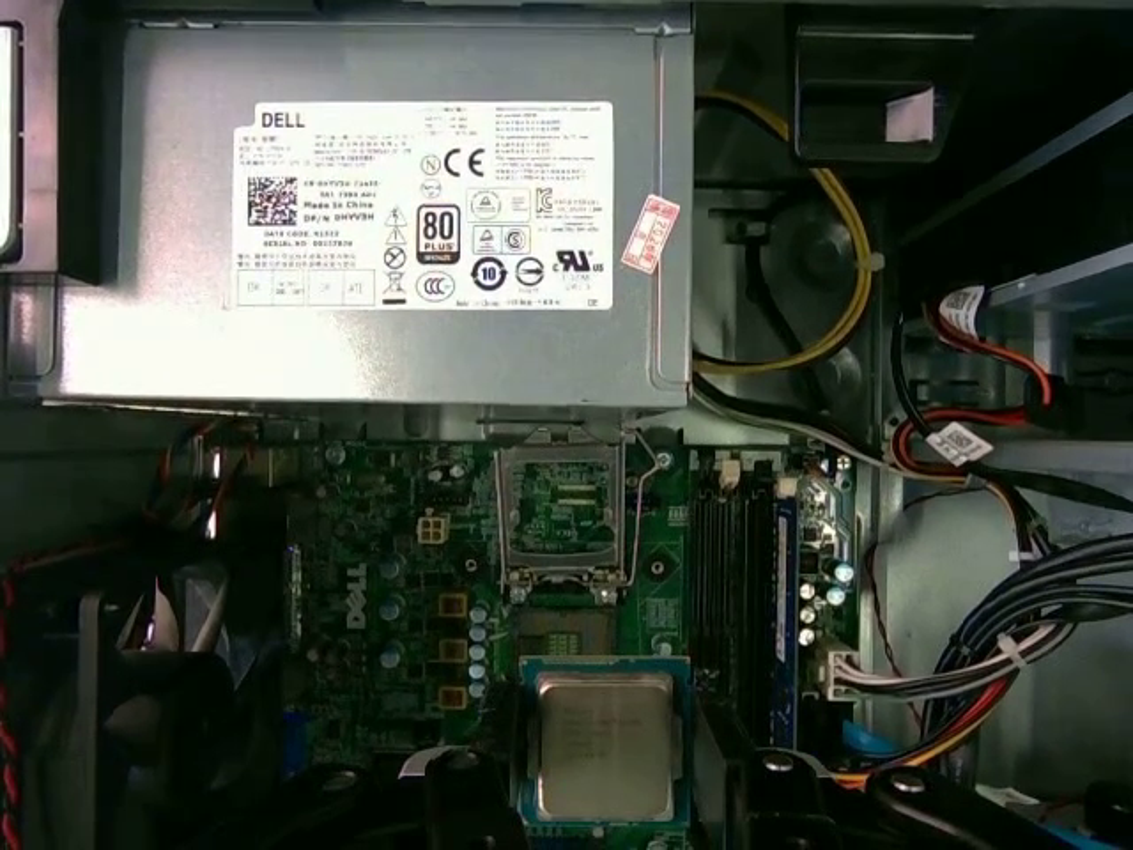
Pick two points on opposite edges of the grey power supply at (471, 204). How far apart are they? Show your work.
Physical span ≈ 11.7 cm
Edge pixels: (117, 198), (689, 208)
Apparent span = √((689 − 117)² + (208 − 198)²) = 572 px
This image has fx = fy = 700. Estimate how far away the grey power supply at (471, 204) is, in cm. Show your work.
Distance from the camera = focal length × physical span / apparent span = 700 × 11.7 / 572 = 14.3 cm
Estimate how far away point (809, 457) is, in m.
0.281
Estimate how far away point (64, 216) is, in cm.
13.3
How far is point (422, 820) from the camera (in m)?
0.097
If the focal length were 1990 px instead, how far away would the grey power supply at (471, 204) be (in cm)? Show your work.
Distance from the camera = focal length × physical span / apparent span = 1990 × 11.7 / 572 = 40.7 cm
